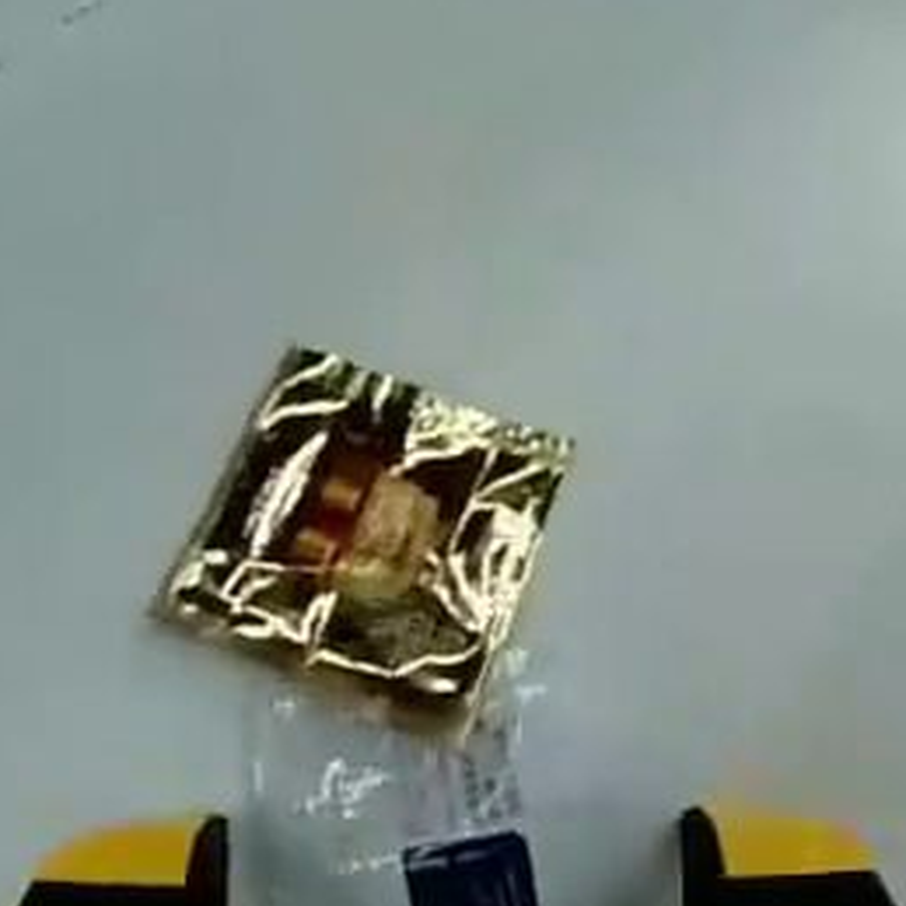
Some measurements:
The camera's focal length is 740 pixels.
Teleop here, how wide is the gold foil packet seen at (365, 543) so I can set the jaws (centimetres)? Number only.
6.2
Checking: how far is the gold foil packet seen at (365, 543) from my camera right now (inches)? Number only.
5.4
